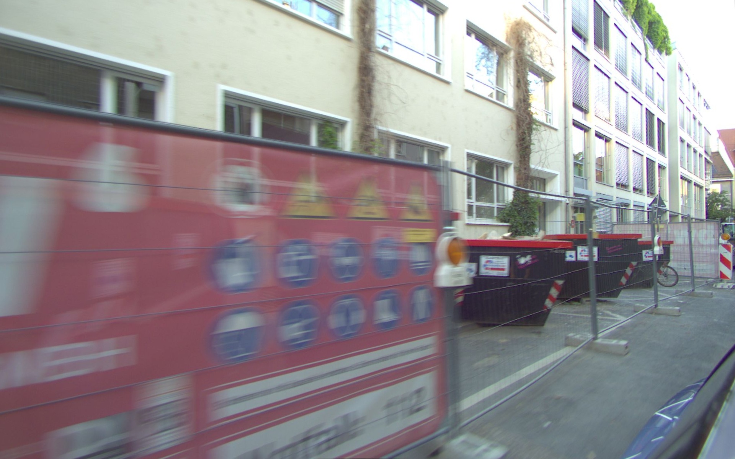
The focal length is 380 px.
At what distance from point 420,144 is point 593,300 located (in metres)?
6.10

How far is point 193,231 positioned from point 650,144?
30153 mm

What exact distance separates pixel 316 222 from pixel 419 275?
817cm

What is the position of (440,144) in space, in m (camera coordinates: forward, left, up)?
(10.73, -2.20, 2.20)

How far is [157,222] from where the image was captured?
160cm

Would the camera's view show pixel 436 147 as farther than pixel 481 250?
Yes

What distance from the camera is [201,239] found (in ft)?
5.46

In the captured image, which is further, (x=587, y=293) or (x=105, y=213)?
(x=587, y=293)

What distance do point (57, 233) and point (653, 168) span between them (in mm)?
31433

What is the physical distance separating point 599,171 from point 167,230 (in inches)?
848

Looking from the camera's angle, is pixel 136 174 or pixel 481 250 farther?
pixel 481 250

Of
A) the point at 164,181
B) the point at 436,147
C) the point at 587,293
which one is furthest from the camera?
the point at 436,147

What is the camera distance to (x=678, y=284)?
38.3 feet

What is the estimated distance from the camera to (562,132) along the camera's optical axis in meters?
15.7

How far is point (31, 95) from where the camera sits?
134 centimetres

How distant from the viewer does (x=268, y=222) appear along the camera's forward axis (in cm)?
191

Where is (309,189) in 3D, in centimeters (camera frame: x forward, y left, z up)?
(202, 28, 18)

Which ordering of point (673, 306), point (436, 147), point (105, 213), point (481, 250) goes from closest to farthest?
point (105, 213), point (481, 250), point (673, 306), point (436, 147)

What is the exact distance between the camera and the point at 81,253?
1436 mm

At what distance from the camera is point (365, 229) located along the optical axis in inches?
87.7

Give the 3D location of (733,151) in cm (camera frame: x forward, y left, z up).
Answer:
(5958, -5809, 1107)

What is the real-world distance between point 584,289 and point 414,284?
396cm

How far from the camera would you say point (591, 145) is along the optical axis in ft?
59.3
